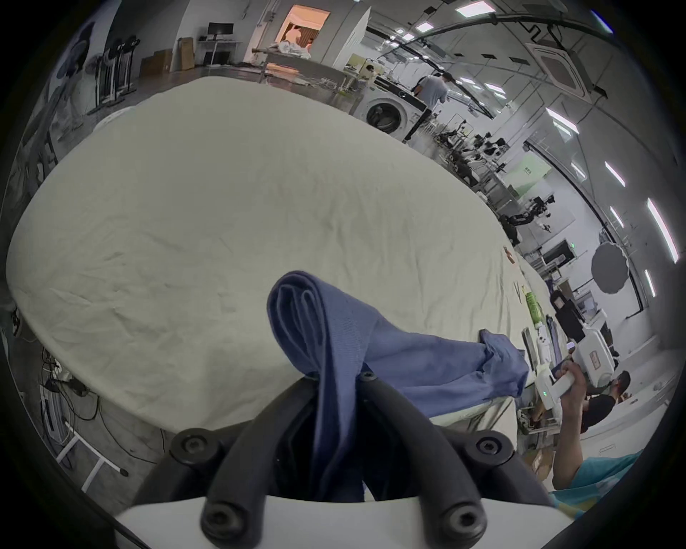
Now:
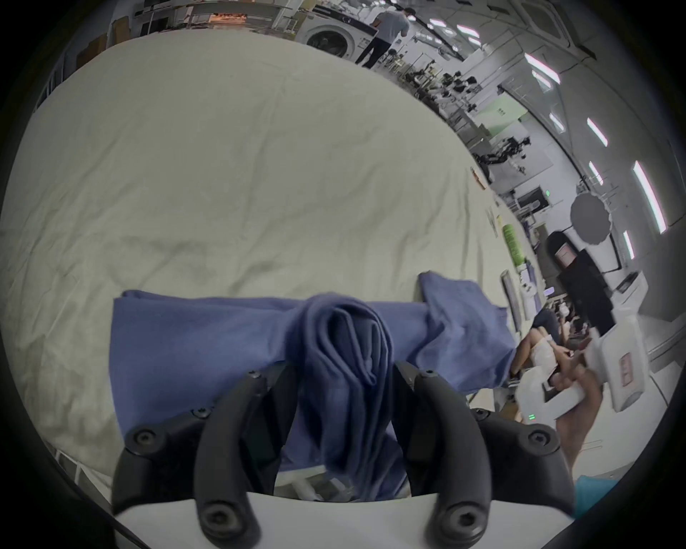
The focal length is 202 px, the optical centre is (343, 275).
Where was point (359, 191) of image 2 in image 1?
[455, 289]
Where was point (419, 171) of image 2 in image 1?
[476, 267]
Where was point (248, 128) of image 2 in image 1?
[409, 248]
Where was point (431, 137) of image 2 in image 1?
[478, 230]
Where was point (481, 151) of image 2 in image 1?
[510, 211]
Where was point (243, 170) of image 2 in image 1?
[416, 278]
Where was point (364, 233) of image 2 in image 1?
[459, 311]
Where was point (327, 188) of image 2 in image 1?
[445, 288]
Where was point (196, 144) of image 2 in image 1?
[392, 258]
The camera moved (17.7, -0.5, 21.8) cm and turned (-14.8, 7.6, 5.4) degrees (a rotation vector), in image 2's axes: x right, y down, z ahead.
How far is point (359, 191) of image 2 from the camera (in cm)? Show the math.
Same point in image 1: (455, 289)
Lens distortion: too large to triangulate
Depth ≈ 22.0 cm
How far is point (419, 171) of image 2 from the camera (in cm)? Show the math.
Same point in image 1: (476, 267)
Lens distortion: too large to triangulate
Depth ≈ 32.6 cm
